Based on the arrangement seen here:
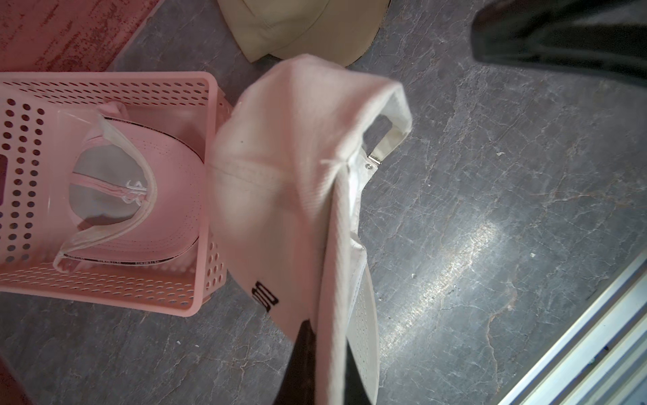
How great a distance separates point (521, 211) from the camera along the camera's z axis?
0.948 ft

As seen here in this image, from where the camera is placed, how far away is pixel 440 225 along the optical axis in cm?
29.9

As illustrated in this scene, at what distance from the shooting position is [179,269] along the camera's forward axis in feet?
1.100

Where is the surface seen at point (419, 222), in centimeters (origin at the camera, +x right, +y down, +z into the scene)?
(13.1, 2.7, 30.2)

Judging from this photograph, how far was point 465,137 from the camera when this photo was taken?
30.1 cm

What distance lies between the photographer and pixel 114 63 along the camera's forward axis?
367 mm

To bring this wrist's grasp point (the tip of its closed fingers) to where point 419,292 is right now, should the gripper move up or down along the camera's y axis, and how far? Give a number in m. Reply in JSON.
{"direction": "down", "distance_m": 0.061}

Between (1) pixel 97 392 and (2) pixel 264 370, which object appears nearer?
(2) pixel 264 370

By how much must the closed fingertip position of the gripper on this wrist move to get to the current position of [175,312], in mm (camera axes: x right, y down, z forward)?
(-158, 63, 152)

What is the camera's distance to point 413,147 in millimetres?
308

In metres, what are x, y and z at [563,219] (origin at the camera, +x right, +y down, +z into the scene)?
(0.303, 0.022, 0.283)

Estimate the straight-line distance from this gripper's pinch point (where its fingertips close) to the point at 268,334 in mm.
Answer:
266

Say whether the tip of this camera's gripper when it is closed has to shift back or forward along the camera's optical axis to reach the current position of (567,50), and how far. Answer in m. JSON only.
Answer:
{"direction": "back", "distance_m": 0.034}

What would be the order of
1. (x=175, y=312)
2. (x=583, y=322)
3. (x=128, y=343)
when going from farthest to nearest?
(x=128, y=343) → (x=583, y=322) → (x=175, y=312)

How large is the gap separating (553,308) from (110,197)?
1.986 feet

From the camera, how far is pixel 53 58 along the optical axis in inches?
13.21

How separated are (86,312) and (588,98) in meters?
0.760

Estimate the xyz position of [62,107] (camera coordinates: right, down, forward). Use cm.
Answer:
(-41.1, -13.9, 36.1)

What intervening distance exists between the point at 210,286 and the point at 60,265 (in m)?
0.193

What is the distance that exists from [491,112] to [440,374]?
1.066 feet

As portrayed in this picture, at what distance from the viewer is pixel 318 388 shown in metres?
0.062

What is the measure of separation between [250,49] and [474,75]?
30.7 centimetres

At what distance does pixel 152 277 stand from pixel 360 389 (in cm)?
37.5

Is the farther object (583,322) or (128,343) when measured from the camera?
(128,343)

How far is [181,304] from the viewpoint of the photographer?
262 millimetres

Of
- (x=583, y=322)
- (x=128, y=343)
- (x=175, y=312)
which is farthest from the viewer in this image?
(x=128, y=343)

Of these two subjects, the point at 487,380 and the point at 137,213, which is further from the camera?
the point at 137,213
